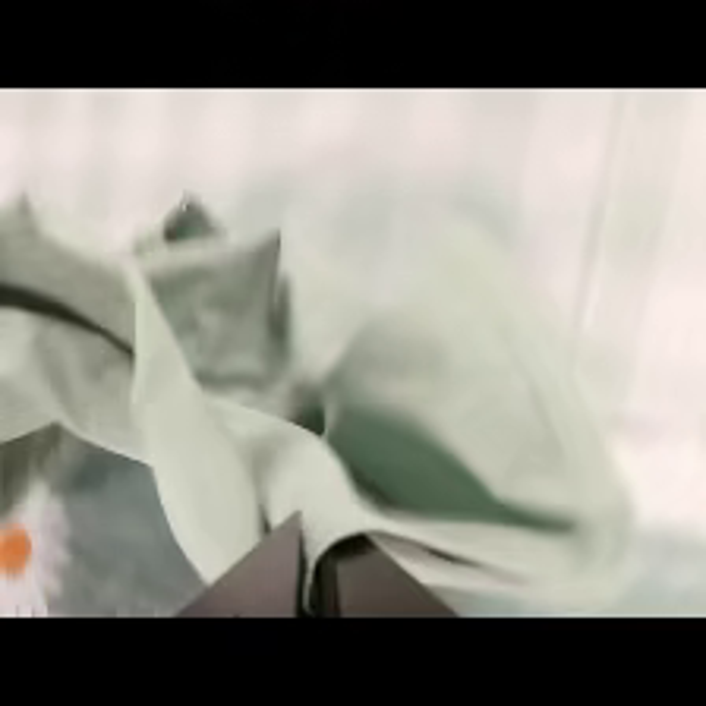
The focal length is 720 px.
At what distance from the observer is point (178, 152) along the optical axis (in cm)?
56.1

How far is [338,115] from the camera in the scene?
49.8cm

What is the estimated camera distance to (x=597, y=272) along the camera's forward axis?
16.60 inches

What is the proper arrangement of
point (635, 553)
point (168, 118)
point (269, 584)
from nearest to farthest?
point (269, 584) < point (635, 553) < point (168, 118)

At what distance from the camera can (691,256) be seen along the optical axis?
400 millimetres

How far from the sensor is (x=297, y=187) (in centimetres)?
51.7

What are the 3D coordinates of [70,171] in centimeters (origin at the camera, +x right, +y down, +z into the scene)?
(-19.9, -18.7, 61.2)

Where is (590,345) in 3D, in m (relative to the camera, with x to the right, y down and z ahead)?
(0.167, -0.028, 0.424)

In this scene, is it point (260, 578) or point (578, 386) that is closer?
point (260, 578)

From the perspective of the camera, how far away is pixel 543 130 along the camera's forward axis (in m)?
0.43

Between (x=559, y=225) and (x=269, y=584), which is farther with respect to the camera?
(x=559, y=225)

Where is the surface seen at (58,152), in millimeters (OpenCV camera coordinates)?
(-212, -205, 618)

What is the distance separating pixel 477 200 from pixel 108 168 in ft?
1.02

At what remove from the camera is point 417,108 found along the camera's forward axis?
0.47 m

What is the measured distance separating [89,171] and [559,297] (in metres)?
0.39

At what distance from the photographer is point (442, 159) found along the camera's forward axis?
0.46 meters

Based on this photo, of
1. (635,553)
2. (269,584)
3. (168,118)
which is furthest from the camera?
(168,118)

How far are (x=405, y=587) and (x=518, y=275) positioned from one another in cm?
33.8

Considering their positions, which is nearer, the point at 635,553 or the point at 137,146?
the point at 635,553

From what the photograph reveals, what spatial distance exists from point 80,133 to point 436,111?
309 millimetres

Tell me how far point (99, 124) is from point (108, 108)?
0.01 meters

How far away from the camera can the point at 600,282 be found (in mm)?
421

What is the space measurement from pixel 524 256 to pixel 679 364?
10.7 centimetres
